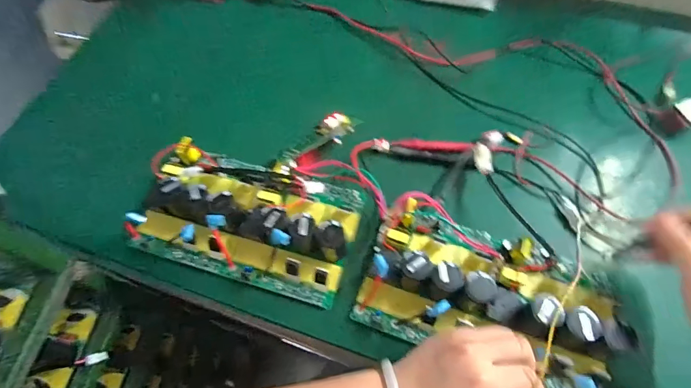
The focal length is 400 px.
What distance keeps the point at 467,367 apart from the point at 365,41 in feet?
1.49

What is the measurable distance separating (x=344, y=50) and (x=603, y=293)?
0.45 meters

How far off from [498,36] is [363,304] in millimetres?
495

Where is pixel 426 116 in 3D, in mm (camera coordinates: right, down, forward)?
(111, -107, 553)

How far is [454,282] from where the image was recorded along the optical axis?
1.257 feet

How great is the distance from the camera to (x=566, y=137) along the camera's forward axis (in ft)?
1.60

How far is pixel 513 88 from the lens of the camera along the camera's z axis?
20.17 inches

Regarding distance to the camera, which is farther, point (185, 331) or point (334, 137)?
point (185, 331)

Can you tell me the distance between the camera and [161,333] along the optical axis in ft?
2.32

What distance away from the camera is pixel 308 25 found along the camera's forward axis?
1.998ft

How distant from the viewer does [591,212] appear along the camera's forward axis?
446 mm

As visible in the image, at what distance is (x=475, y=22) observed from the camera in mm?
659

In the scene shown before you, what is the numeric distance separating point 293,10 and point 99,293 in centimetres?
48.2

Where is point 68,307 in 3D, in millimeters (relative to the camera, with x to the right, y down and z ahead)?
(-349, 143, 508)

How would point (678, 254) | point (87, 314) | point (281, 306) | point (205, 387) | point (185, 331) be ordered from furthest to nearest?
point (205, 387) > point (185, 331) > point (87, 314) > point (281, 306) > point (678, 254)

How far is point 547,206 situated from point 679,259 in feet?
0.46

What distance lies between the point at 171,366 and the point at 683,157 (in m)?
0.84

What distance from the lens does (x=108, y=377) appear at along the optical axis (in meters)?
0.58

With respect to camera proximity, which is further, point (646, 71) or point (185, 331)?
point (185, 331)

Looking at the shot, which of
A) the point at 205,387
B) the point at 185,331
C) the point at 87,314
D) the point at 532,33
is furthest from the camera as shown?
the point at 205,387

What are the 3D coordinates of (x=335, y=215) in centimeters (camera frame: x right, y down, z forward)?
(-1.2, 2.5, 47.3)

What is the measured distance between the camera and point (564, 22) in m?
0.59

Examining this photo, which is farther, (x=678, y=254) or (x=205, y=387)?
(x=205, y=387)
